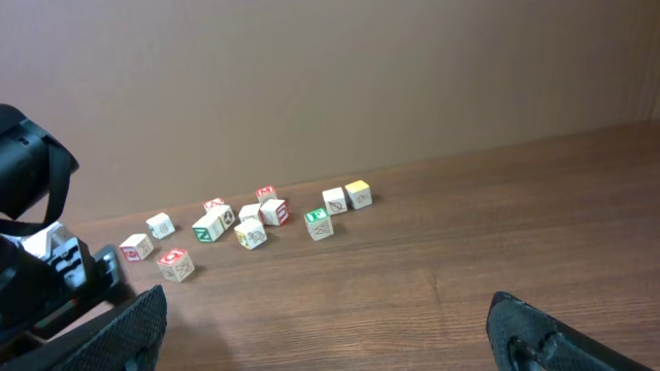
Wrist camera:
(1) How far am I from the bee-marked cube located at (x=175, y=263), measured at the fingertips? Answer in inches. Roughly is fine. Reply in plain English.
Solution: Right now, the bee-marked cube located at (x=175, y=263) is 16in from the gripper tips.
